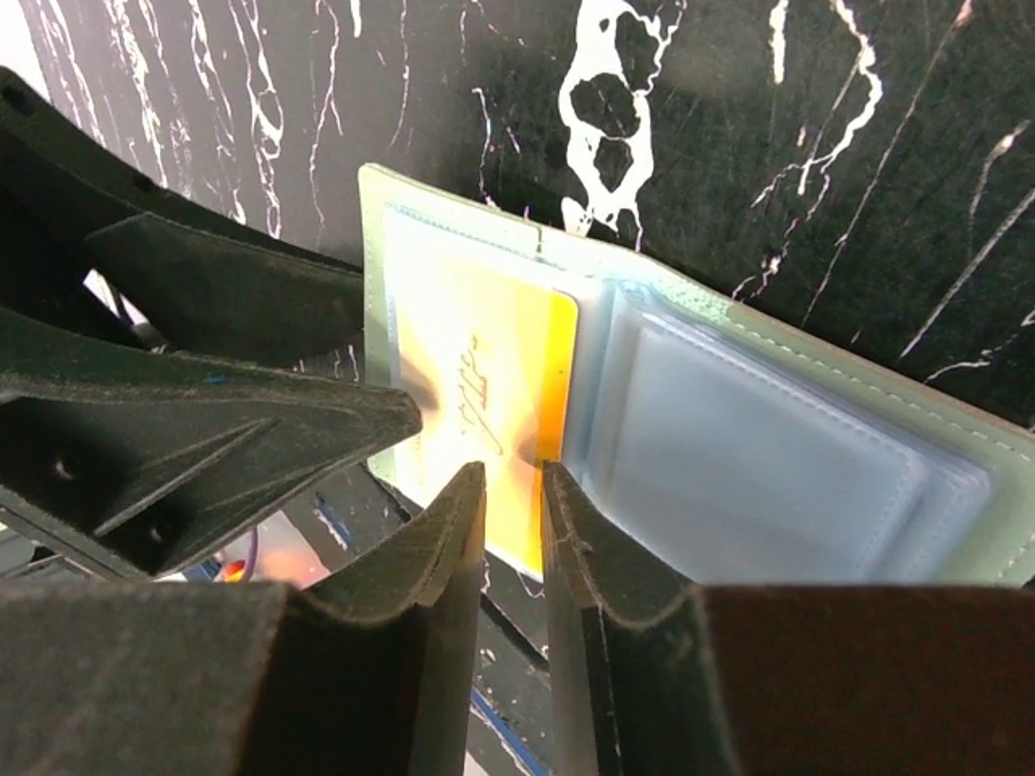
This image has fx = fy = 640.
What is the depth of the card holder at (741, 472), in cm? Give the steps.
Real size: about 6.6 cm
Opposite edges: (596, 398), (934, 573)
Size in the image = sqrt((934 - 596)^2 + (573 - 398)^2) = 381 px
Distance from the camera = focal length * real size / size in the image = 640 * 6.6 / 381 = 11.1 cm
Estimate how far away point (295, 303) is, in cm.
19.2
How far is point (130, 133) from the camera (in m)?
0.37
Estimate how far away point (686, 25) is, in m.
0.10
